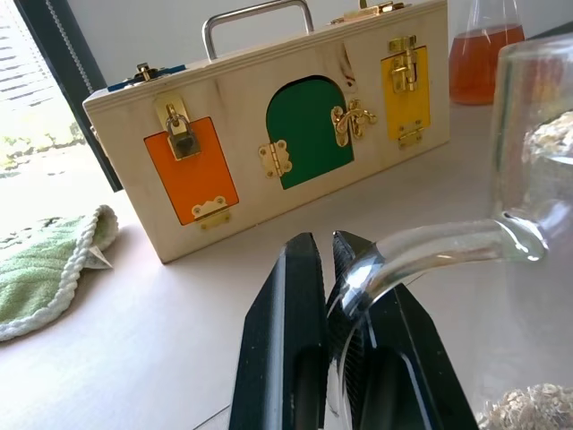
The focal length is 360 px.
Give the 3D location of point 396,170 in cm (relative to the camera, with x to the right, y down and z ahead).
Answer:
(9.9, -4.2, 32.3)

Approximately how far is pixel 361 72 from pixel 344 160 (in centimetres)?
7.2

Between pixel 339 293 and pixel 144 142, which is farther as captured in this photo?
pixel 144 142

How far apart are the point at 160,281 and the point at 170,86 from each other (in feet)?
0.45

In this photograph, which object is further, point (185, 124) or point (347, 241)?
point (185, 124)

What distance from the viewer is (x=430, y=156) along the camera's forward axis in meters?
0.33

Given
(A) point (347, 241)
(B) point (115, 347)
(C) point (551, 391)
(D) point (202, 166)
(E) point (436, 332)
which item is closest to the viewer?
(E) point (436, 332)

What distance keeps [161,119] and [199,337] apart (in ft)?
0.46

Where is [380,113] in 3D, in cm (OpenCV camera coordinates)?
(7.8, -8.8, 30.1)

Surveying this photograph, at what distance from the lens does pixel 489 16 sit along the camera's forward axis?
15.21 inches

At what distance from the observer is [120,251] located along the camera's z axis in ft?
1.04

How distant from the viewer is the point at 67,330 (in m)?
0.23

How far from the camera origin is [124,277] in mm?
276

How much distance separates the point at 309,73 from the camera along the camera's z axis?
10.25 inches

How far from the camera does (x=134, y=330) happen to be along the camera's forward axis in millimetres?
220

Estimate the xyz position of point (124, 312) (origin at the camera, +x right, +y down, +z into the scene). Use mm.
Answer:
(-112, 65, 238)

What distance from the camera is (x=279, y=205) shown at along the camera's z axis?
0.975 ft

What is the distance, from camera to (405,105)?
309 mm

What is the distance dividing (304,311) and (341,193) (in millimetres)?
253

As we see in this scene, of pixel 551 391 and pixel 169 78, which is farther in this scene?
pixel 169 78

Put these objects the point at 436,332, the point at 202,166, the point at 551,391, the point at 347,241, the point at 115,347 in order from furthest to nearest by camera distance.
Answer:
the point at 202,166, the point at 115,347, the point at 551,391, the point at 347,241, the point at 436,332

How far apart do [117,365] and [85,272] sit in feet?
0.42

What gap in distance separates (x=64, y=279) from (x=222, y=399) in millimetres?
176
